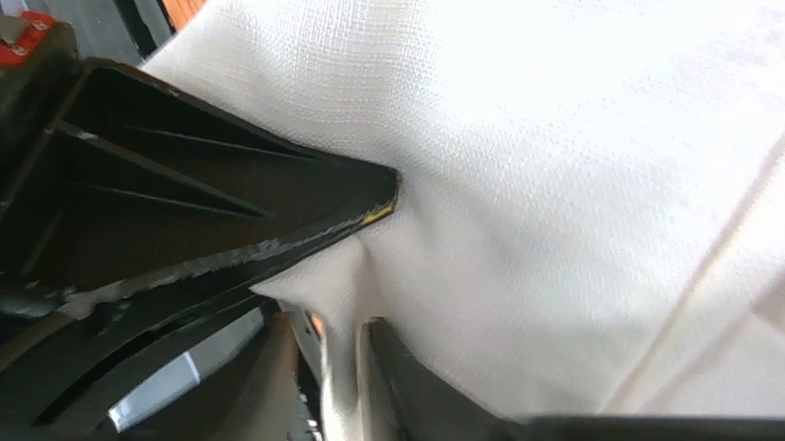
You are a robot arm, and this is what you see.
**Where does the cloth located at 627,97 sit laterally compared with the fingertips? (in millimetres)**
52 right

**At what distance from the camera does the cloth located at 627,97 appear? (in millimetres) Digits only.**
99

